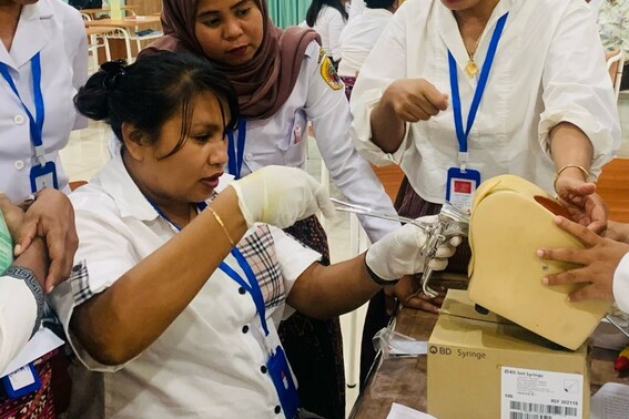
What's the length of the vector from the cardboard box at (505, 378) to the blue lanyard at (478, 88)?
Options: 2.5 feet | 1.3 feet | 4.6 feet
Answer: 2.5 feet
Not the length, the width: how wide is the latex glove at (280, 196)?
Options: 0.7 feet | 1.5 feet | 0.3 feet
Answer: 0.3 feet
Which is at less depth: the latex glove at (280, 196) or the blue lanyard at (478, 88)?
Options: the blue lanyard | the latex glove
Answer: the latex glove
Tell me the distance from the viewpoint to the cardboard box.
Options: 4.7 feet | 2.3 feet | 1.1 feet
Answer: 4.7 feet
